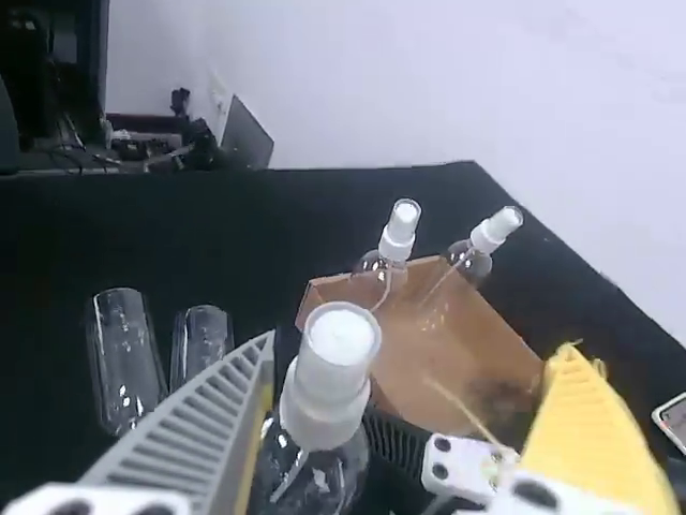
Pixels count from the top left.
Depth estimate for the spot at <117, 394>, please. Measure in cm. 32
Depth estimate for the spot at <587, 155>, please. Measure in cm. 63
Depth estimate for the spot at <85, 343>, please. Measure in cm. 35
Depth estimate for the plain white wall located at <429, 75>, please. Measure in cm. 83
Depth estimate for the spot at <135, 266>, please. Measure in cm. 41
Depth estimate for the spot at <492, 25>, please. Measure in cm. 72
